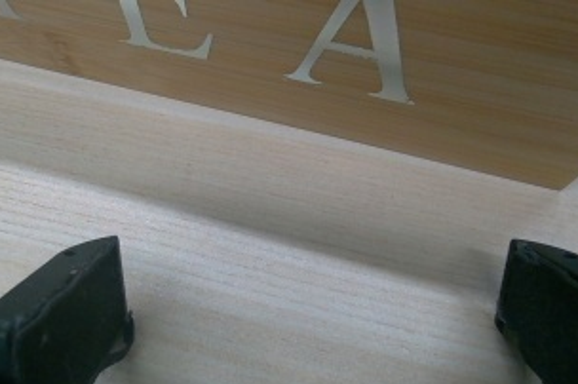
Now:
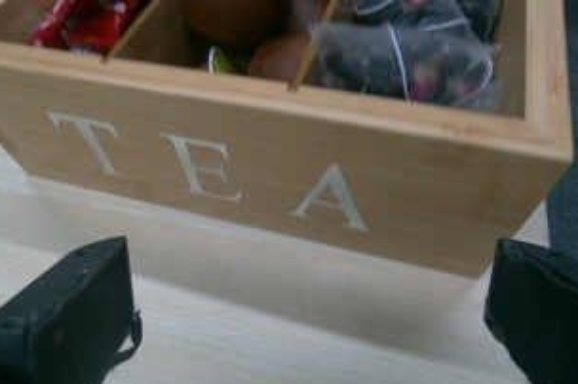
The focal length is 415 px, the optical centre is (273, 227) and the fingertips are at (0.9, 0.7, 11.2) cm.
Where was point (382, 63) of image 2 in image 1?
out of view
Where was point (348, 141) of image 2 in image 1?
out of view
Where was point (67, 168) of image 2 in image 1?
out of view
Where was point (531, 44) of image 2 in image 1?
out of view
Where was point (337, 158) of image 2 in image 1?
out of view
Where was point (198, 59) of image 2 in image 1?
out of view
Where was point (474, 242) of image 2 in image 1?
out of view
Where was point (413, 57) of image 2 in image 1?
out of view
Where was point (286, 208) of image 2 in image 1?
[281, 66]
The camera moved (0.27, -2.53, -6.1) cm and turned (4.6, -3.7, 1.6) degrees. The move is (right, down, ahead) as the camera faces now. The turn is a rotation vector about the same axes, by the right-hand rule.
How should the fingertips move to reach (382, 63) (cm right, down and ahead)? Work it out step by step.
Same point in image 1: out of view, so can't triangulate
Depth by eye ≈ 14.3 cm
Right of the camera = (x - centre x) × depth / focal length = (382 - 273) × 14.3 / 415 = 3.8 cm
Down from the camera = (y - centre y) × depth / focal length = (63 - 227) × 14.3 / 415 = -5.7 cm
From the fingertips = (right, down, depth) - fingertips = (3.8, -5.7, 14.3) - (0.9, 0.7, 11.2) = (2.9, -6.4, 3.1) cm
Between the fingers? no
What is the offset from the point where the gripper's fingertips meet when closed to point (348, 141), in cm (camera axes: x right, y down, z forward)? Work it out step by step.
Same point in image 1: out of view, so can't triangulate
Depth by eye ≈ 12.9 cm
Right of the camera = (x - centre x) × depth / focal length = (348 - 273) × 12.9 / 415 = 2.3 cm
Down from the camera = (y - centre y) × depth / focal length = (141 - 227) × 12.9 / 415 = -2.7 cm
From the fingertips = (right, down, depth) - fingertips = (2.3, -2.7, 12.9) - (0.9, 0.7, 11.2) = (1.4, -3.4, 1.7) cm
Between the fingers? no
